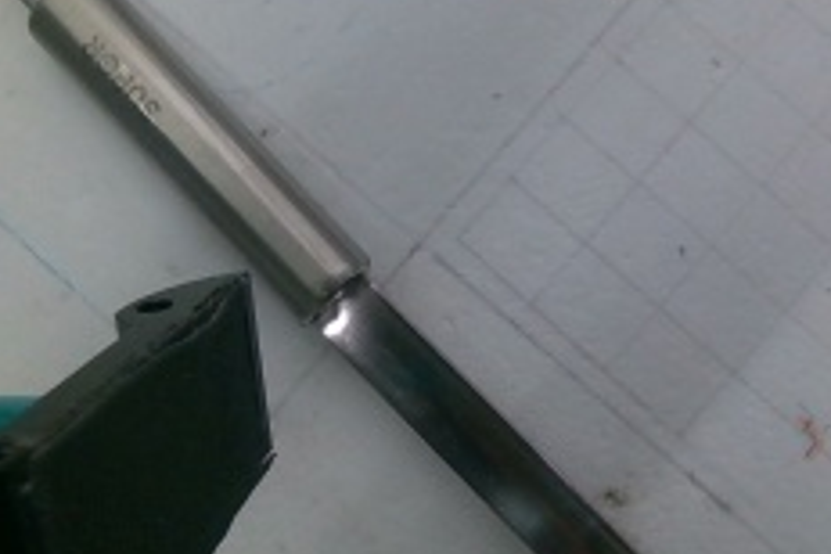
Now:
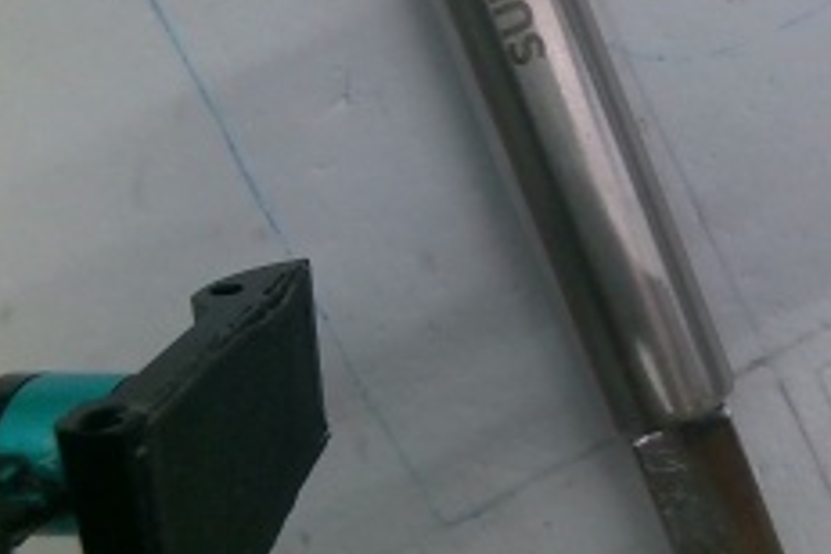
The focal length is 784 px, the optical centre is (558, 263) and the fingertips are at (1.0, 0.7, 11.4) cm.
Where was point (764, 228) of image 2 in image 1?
[381, 160]
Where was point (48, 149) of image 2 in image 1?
out of view
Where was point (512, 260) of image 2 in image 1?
[225, 248]
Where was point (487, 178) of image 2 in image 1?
[190, 203]
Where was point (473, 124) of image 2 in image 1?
[169, 174]
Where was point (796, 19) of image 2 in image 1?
[347, 23]
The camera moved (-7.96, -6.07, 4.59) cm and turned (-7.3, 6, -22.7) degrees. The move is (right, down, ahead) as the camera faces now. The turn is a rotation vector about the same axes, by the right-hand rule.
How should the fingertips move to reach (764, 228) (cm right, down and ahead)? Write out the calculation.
Same point in image 1: (381, 160)
Lens distortion: small
Without the rotation = (381, 160) rotated by (7.3, -6, 22.7) degrees = (365, -27)
Disparity in x = 365 - 764 = -399 px
Pixels from centre = 365 - 558 = -193 px
Depth = (focal length * move right - pixels from centre * move ahead) / disparity = (784 * (-7.96) - (-193) * 4.59) / (-399) = (-6240.64 - (-885.87)) / (-399) = -5354.77 / (-399) = 13.4 cm
Right of the camera = (x - centre x) * depth / focal length = (764 - 558) * 13.4 / 784 = 3.5 cm
Down from the camera = (y - centre y) * depth / focal length = (228 - 263) * 13.4 / 784 = -0.6 cm
Offset = (right, down, depth) - fingertips = (3.5, -0.6, 13.4) - (1.0, 0.7, 11.4) = (2.5, -1.3, 2.0) cm
Is that point where the fingertips would close? no
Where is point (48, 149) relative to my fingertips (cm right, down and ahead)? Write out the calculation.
Same point in image 1: out of view, so can't triangulate
Depth ~ 12.1 cm
Right of the camera = (x - centre x) * depth / focal length = (48 - 558) * 12.1 / 784 = -7.9 cm
Down from the camera = (y - centre y) * depth / focal length = (149 - 263) * 12.1 / 784 = -1.8 cm
Offset = (right, down, depth) - fingertips = (-7.9, -1.8, 12.1) - (1.0, 0.7, 11.4) = (-8.9, -2.5, 0.7) cm
Is that point where the fingertips would close? no
